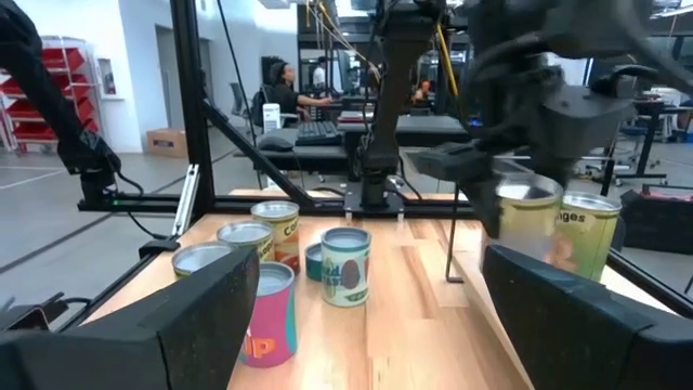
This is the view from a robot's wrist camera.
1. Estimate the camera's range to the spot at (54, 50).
437.5 cm
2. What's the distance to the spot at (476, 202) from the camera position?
31.2 cm
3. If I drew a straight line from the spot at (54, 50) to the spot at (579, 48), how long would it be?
589.6 cm
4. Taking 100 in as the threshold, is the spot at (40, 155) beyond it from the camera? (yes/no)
yes
